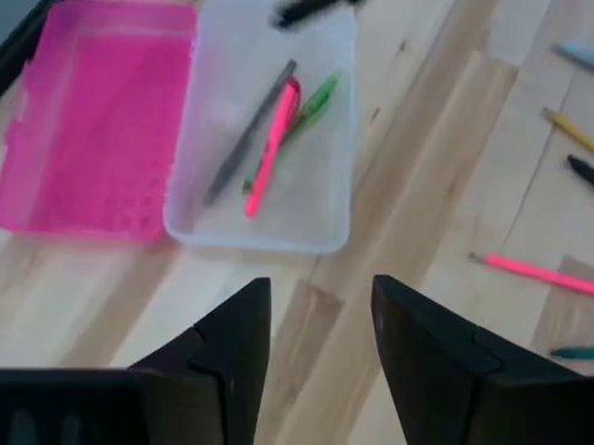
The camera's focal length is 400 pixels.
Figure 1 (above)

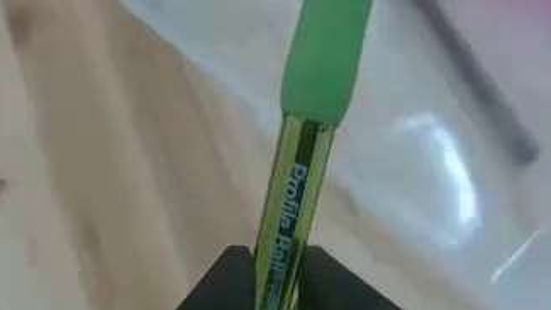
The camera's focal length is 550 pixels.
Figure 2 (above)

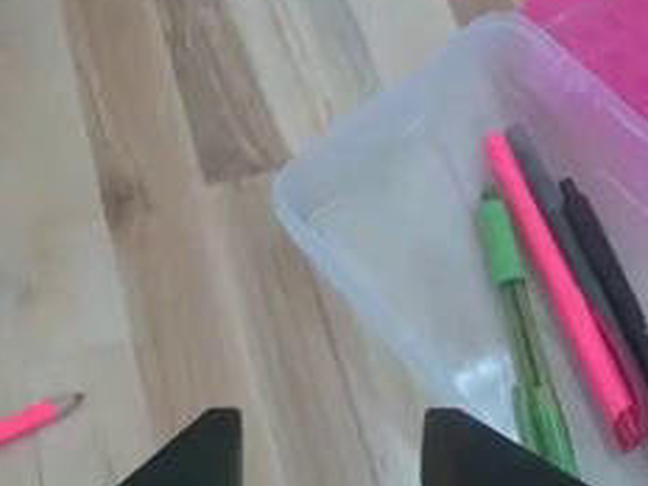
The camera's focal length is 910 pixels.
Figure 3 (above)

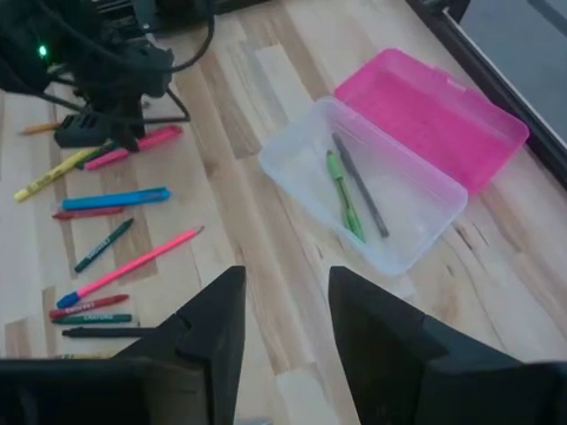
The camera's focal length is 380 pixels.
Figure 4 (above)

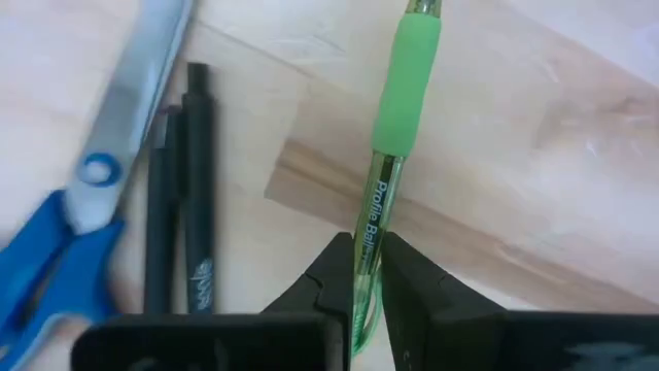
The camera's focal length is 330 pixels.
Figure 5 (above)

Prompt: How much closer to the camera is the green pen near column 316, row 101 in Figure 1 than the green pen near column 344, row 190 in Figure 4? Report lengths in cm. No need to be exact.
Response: 13 cm

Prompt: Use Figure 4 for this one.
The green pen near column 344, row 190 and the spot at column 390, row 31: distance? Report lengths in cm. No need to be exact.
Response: 31 cm

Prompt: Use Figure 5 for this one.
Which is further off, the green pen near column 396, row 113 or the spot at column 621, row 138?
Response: the spot at column 621, row 138

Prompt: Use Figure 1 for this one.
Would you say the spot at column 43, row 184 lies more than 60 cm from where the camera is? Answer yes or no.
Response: no

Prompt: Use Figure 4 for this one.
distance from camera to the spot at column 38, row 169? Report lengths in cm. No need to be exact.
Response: 49 cm

